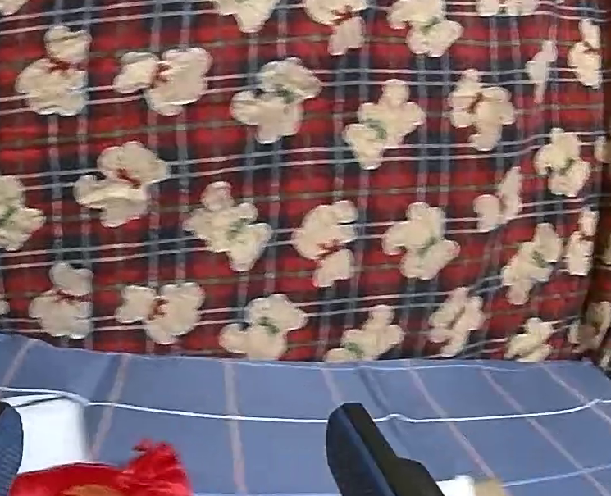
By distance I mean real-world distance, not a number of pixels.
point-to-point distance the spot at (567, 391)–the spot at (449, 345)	5.7 in
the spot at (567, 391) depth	18.6 in
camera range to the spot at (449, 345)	20.6 in
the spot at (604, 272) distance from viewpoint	21.2 in
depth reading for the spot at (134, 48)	14.8 in
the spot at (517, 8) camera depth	17.9 in
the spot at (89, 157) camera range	15.2 in
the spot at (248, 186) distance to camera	17.2 in
